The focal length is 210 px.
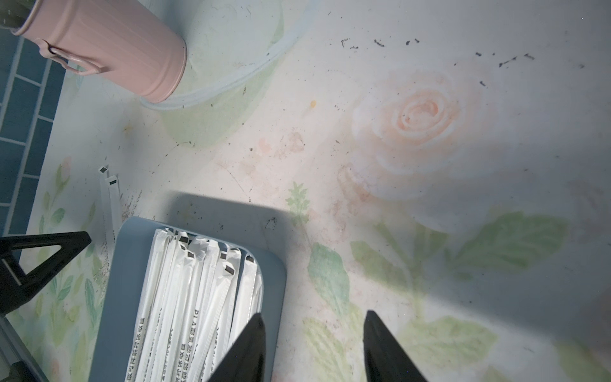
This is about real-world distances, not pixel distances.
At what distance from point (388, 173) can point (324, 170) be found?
5.2 cm

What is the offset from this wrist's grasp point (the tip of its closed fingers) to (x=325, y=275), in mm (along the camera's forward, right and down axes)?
(76, 13, 7)

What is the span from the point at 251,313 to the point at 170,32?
1.050 ft

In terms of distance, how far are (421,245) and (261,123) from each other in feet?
0.57

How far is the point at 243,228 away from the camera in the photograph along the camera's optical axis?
210 millimetres

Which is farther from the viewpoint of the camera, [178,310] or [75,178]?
[75,178]

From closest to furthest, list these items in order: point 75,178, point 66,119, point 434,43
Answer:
point 434,43, point 75,178, point 66,119

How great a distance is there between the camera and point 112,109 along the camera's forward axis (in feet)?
1.14

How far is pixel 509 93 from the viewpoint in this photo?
0.14 metres

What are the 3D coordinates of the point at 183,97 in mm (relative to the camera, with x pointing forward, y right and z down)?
(274, -159, -119)

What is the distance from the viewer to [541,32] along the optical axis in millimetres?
135

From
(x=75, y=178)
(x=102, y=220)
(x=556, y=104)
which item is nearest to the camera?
(x=556, y=104)

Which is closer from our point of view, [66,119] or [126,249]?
[126,249]

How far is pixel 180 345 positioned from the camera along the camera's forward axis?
8.22 inches

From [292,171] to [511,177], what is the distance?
15.3 centimetres

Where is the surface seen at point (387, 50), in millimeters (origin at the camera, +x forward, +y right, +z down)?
(174, 64, -111)

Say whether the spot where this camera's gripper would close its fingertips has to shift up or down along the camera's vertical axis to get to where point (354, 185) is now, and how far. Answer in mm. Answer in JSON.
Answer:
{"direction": "up", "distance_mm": 60}

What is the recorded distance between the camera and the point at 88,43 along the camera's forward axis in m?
0.21

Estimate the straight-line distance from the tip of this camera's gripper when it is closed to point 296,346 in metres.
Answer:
0.10

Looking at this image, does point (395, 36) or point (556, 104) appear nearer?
point (556, 104)

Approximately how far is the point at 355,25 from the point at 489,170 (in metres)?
0.15

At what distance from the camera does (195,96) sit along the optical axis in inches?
10.42

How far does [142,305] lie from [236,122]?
21.2 centimetres

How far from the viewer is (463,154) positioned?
0.14 metres

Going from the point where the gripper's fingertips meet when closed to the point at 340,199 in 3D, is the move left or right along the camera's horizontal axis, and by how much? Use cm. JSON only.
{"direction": "right", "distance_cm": 2.6}

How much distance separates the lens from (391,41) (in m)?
0.17

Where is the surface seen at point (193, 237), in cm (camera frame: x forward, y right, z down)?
(22.3, -11.8, 3.8)
